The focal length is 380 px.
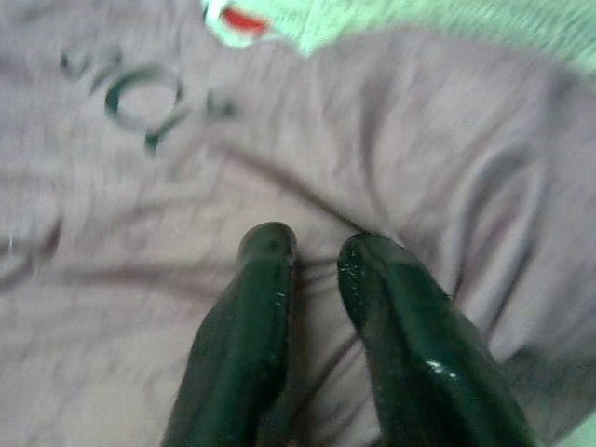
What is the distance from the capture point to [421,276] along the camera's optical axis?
0.236 ft

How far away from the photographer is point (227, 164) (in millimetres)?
125

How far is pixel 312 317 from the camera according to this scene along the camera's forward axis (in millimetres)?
100

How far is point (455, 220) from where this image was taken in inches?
3.83

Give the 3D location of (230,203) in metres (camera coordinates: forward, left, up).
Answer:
(0.119, 0.022, 0.006)

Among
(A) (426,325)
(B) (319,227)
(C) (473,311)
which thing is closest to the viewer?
(A) (426,325)

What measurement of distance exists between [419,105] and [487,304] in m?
0.066

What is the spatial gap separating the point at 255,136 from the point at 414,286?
81 mm

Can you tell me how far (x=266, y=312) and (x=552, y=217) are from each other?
0.077 meters

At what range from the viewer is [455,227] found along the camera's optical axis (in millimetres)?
96

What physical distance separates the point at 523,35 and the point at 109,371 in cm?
18.8

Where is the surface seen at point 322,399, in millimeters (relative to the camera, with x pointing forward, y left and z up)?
(90, -5, -43)

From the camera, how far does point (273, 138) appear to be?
12.6 centimetres

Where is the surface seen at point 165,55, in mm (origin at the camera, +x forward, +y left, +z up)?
(173, 62, 76)

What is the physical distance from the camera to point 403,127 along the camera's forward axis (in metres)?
0.116

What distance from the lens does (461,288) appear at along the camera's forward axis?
9.1 centimetres

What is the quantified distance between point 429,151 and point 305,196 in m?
0.038

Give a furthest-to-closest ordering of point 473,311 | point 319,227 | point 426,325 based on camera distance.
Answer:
point 319,227
point 473,311
point 426,325

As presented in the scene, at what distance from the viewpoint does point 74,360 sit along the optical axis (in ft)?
0.324

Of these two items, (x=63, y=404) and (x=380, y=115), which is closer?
(x=63, y=404)

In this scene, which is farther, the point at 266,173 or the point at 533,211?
the point at 266,173

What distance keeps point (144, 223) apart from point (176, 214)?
10 millimetres
